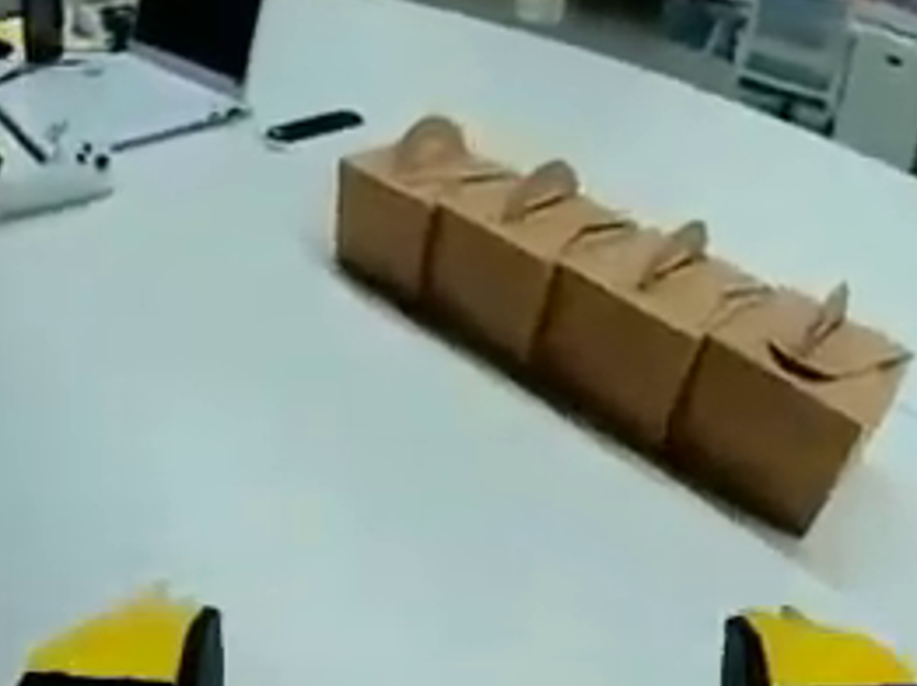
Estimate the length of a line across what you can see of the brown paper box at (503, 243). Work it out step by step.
Physical size ≈ 12.6 cm
Opposite edges: (452, 326), (555, 163)
Size in pixels = √((555 − 452)² + (326 − 163)²) = 193 px
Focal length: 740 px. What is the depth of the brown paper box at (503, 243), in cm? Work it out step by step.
Distance from the camera = focal length × physical size ÷ size in pixels = 740 × 12.6 ÷ 193 = 48.3 cm
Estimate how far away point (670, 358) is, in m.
0.382
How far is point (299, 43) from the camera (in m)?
1.164
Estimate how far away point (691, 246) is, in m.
0.425
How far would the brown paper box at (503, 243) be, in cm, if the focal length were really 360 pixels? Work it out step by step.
Distance from the camera = focal length × physical size ÷ size in pixels = 360 × 12.6 ÷ 193 = 23.5 cm
